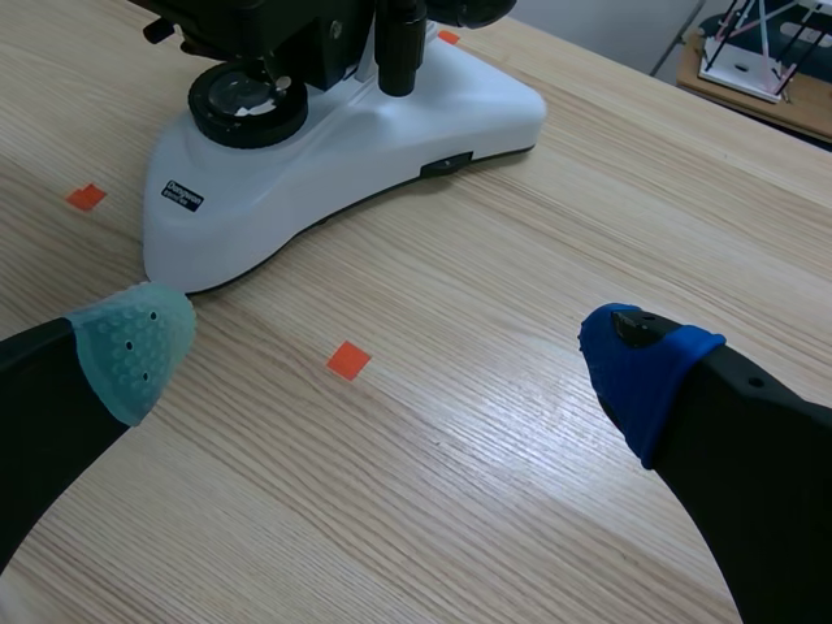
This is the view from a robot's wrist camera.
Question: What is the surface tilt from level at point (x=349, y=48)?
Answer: Approximately 81°.

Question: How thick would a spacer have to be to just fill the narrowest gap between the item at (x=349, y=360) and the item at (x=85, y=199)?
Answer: Approximately 19.7cm.

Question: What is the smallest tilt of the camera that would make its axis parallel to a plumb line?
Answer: Approximately 29°.

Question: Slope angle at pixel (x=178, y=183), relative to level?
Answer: Approximately 20°.

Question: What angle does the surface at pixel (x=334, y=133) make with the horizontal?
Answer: Approximately 41°.

